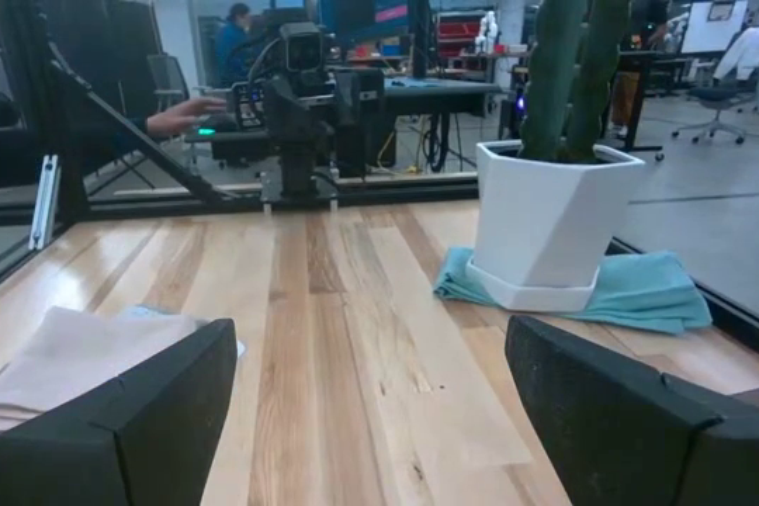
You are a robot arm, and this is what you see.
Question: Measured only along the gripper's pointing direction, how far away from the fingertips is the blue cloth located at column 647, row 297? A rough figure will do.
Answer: 27 centimeters in the pointing direction.

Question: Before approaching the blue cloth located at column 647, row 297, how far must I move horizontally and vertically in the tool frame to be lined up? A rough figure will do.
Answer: Go 27 centimeters to the right and 12 centimeters down.

